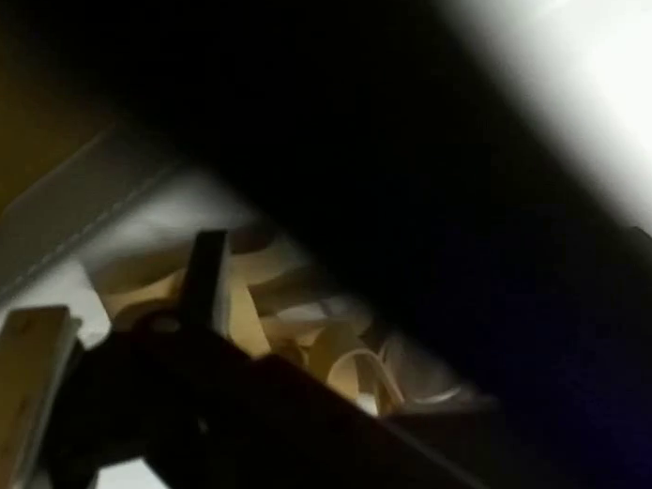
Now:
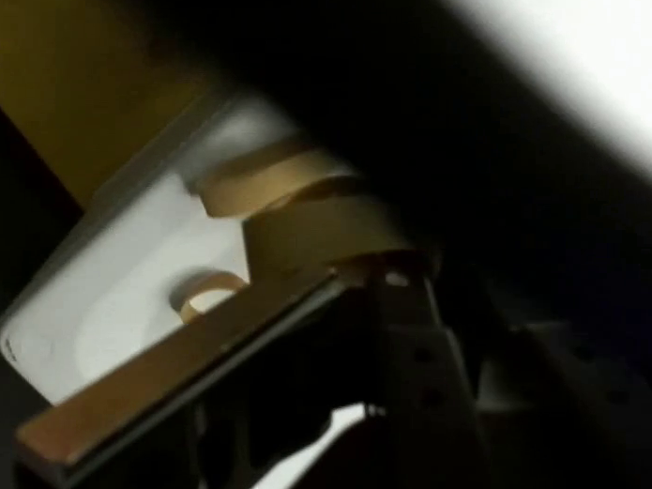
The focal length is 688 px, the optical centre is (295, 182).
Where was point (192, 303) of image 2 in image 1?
hidden
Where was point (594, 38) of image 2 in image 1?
[619, 143]
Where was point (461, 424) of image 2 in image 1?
on the gripper
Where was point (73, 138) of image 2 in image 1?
out of view
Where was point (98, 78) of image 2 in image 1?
[10, 78]
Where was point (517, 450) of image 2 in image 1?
on the gripper
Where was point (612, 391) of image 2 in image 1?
on the gripper
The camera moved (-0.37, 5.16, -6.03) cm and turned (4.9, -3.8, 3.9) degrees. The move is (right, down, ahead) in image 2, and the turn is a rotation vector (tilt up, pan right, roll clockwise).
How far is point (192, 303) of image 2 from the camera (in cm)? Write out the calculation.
Match in image 1: hidden, so can't triangulate
Estimated depth ≈ 29.4 cm
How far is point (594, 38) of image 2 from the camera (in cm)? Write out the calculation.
Match in image 1: (619, 143)
Lens distortion: small
Without the rotation = (619, 143) rotated by (-4.9, 3.8, -3.9) degrees = (674, 177)
Parallax in y = 177 − 38 = 139 px
Pixels from centre = 177 − 182 = -5 px
Depth = (focal length × move down − pixels from centre × move ahead) / parallax = (688 × 5.16 − (-5) × (-6.03)) / 139 = (3550.08 − 30.15) / 139 = 3519.93 / 139 = 25.3 cm
